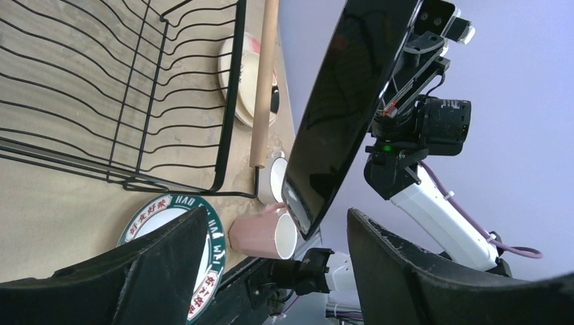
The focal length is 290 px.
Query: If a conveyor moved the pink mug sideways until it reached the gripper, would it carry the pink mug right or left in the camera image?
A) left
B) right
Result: B
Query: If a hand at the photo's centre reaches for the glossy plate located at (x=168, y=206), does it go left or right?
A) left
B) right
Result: A
